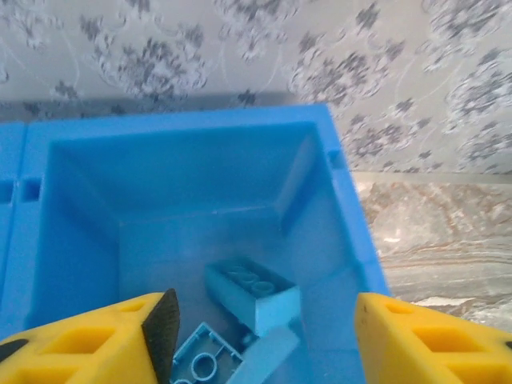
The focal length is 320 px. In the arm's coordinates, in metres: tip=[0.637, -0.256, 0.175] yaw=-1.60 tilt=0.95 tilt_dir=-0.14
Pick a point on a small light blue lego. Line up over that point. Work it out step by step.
Small light blue lego: at (205, 359)
Going straight down, the gripper lands at: (235, 339)
Error right in the picture ≈ -0.020 m
Error up in the picture ≈ -0.013 m
Picture right, in the arm's axes = (cos(yaw), sin(yaw)) = (cos(-1.60), sin(-1.60)) = (-0.029, -1.000)
Picture up, in the arm's axes = (-sin(yaw), cos(yaw)) = (1.000, -0.029)
Move = error right × picture right + error up × picture up = -0.020 × (-0.029, -1.000) + (-0.013) × (1.000, -0.029) = (-0.012, 0.020) m
New position = tip + move = (0.637, -0.256) + (-0.012, 0.020) = (0.625, -0.236) m
Distance to move = √((-0.012)² + 0.020²) = 0.023 m
Lined up before the move (within 0.02 m)? 0.023 ≥ 0.02, so no
